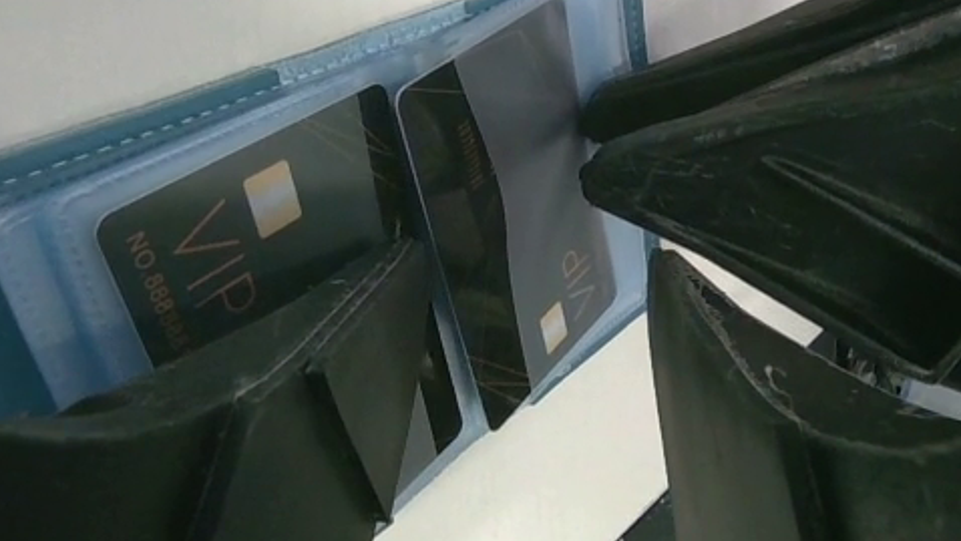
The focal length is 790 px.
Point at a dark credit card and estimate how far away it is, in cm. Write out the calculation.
Location: (206, 254)
Edge pixels: (122, 295), (398, 160)
Apparent size = √((398 - 122)² + (295 - 160)²) = 307 px
True size ≈ 5.1 cm
Depth = focal length × true size / apparent size = 790 × 5.1 / 307 = 13.1 cm
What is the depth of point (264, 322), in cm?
10.1
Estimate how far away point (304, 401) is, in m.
0.084
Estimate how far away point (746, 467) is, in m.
0.067
